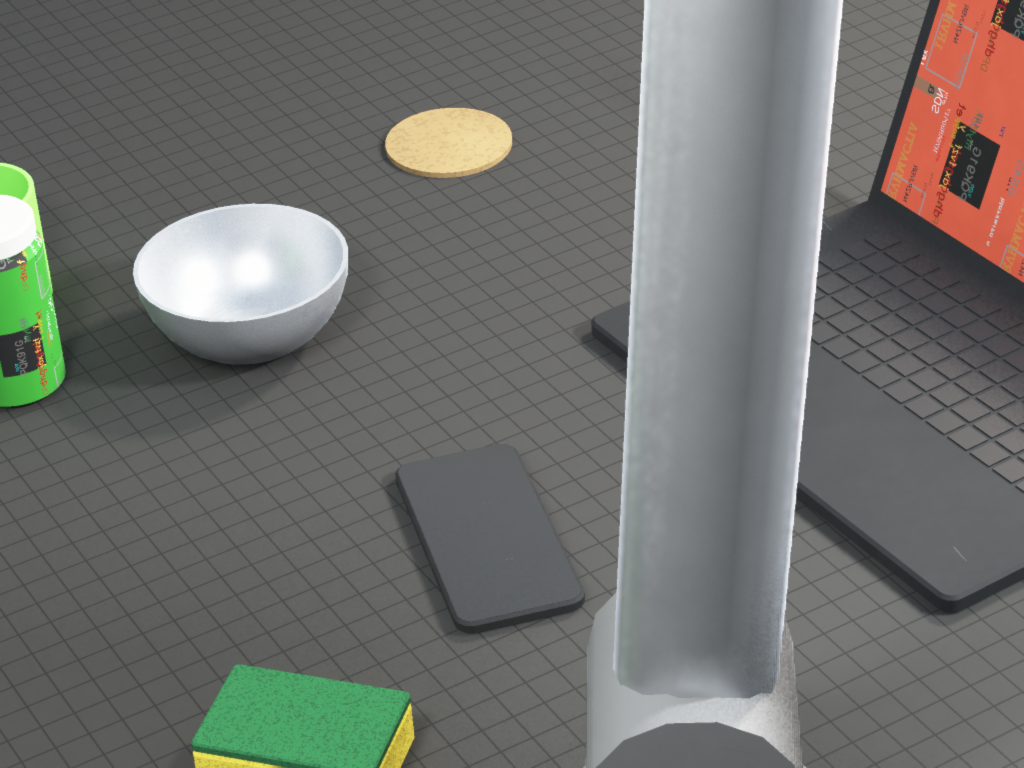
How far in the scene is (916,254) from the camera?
1.72 m

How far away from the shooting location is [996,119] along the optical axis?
1687mm

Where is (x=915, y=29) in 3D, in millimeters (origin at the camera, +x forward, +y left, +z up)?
(1986, -292, 256)

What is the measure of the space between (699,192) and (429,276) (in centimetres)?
70.4

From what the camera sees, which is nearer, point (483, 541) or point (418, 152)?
point (483, 541)

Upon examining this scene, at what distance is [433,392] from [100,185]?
1.138 feet

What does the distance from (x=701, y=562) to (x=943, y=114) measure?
0.64 m

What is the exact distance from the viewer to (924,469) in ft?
5.07

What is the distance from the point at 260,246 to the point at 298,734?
45.7 centimetres

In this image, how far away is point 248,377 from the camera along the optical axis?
5.494 feet

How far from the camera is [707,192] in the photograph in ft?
3.48

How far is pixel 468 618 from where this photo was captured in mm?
1468

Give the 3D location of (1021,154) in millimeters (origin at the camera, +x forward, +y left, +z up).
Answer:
(1672, -310, 140)

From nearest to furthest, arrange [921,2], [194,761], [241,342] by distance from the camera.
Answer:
[194,761]
[241,342]
[921,2]

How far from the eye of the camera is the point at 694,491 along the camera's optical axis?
1.15 meters

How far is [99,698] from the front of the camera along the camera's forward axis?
144.4 cm

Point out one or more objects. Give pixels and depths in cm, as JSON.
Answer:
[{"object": "laptop", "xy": [926, 324], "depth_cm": 166.0}, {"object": "bowl", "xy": [243, 280], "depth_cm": 173.9}]

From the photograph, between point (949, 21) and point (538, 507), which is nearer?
point (538, 507)
